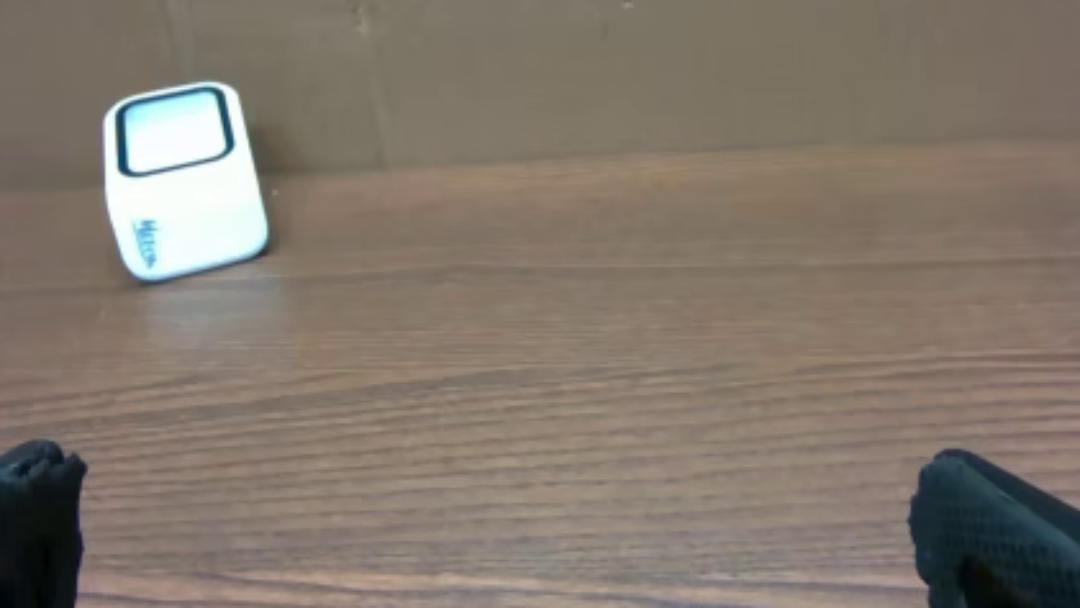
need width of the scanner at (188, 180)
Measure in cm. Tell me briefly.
Width-wise, the scanner at (188, 180) comes in at 8.9 cm.
